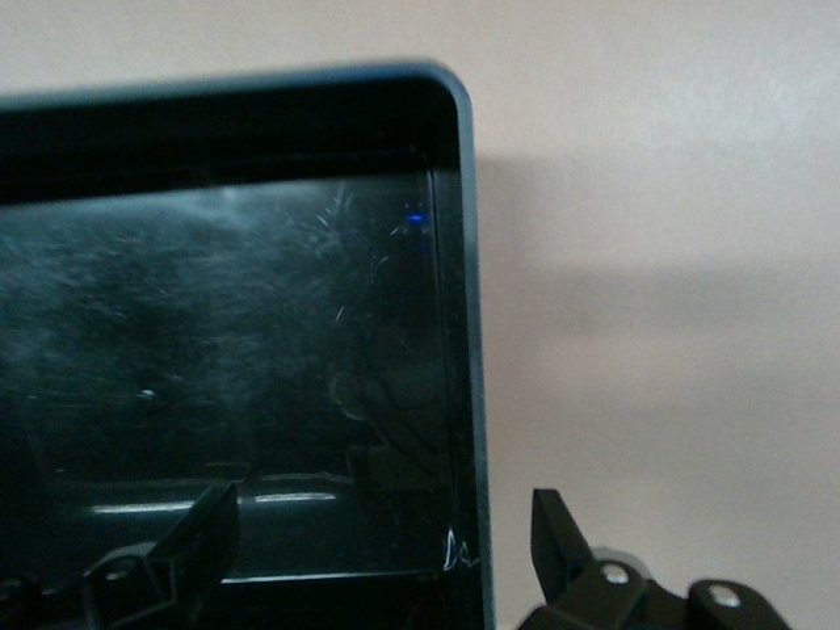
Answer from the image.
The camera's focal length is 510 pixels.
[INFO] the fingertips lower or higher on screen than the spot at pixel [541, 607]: higher
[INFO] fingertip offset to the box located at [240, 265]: 8 cm to the left, 7 cm up, 9 cm forward
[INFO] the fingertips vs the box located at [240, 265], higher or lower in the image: lower
